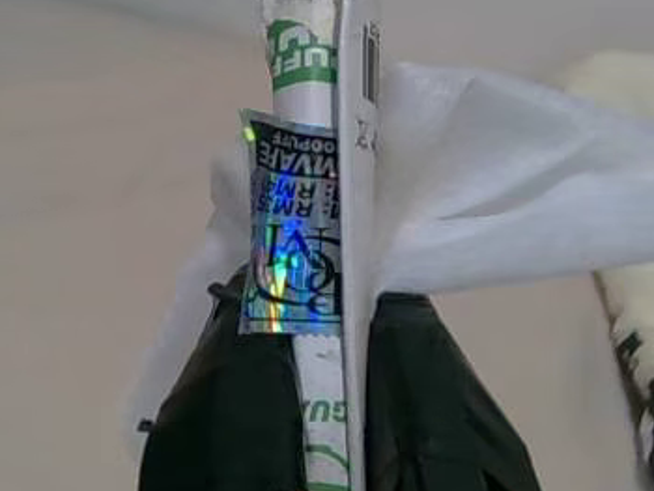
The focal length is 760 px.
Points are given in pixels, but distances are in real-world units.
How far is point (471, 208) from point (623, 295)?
0.45 meters

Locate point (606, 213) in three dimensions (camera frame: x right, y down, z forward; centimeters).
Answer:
(3.9, -0.5, 11.2)

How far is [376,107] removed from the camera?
9.5 cm

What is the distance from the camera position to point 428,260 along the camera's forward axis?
101mm

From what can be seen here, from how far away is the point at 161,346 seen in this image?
128 mm

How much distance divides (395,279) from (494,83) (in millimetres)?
35

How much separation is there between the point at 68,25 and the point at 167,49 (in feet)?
0.38

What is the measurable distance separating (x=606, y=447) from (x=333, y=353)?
41.3 centimetres

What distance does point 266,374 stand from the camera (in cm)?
7.3

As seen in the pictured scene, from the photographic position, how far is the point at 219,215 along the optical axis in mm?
101

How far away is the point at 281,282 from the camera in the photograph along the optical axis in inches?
3.13

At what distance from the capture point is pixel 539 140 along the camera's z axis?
0.370ft

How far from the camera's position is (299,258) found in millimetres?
81

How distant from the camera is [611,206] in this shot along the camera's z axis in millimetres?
113

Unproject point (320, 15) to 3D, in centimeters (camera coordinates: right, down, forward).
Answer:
(-0.1, -2.7, 8.8)

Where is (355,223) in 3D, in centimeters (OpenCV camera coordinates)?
(0.3, -0.2, 8.3)

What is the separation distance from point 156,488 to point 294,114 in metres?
0.04
